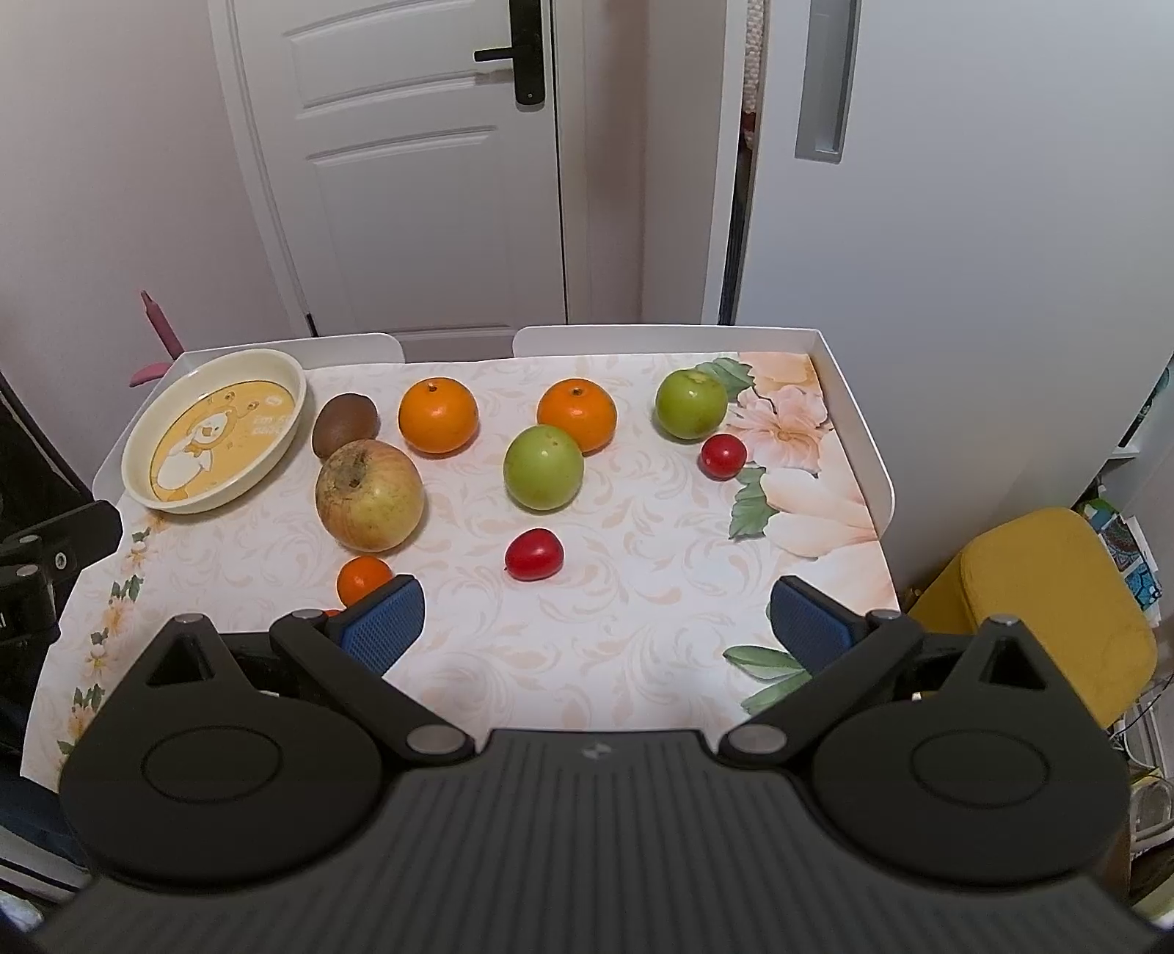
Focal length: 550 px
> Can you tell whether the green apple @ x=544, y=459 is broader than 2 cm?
Yes.
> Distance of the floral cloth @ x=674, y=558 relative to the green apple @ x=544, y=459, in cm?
Around 10.6 cm.
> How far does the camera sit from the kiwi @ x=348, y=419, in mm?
Around 402 mm.
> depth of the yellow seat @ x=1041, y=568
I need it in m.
Around 0.666 m.
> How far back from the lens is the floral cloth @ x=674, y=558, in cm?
Around 34.9 cm.
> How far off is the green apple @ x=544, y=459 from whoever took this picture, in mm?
Around 351 mm.
